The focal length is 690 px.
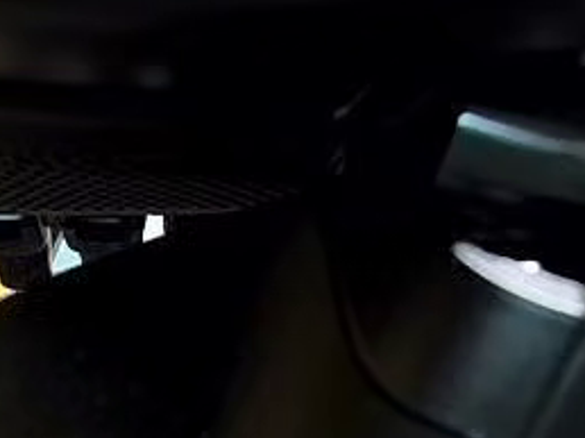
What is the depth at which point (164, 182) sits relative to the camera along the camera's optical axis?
0.072 m

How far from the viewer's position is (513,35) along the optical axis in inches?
2.14

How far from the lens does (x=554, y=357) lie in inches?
1.98

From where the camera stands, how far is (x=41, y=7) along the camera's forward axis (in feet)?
0.157

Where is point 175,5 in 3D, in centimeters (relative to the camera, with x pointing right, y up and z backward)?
(-0.8, 1.4, -4.9)

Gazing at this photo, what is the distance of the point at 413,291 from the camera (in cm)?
5.3

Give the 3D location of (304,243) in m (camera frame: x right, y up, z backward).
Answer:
(0.001, -0.003, -0.061)

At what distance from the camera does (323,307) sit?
0.056m

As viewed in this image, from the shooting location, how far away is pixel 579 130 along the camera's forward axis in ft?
0.191

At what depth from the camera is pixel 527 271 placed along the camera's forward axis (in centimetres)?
5.3

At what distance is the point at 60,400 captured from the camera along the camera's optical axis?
0.250 feet

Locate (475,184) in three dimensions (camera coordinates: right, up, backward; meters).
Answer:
(0.014, 0.002, -0.057)
